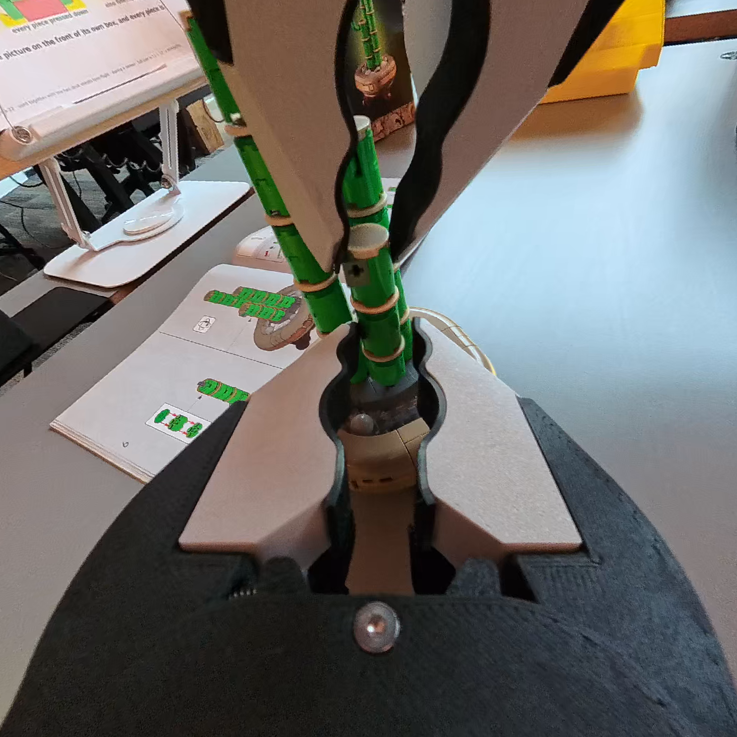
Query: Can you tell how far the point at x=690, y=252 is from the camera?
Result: Close to 260 millimeters.
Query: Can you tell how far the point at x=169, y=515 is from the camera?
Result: Close to 71 millimeters.
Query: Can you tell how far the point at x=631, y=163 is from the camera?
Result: Close to 354 millimeters.
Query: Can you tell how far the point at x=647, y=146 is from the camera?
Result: Close to 366 millimeters.
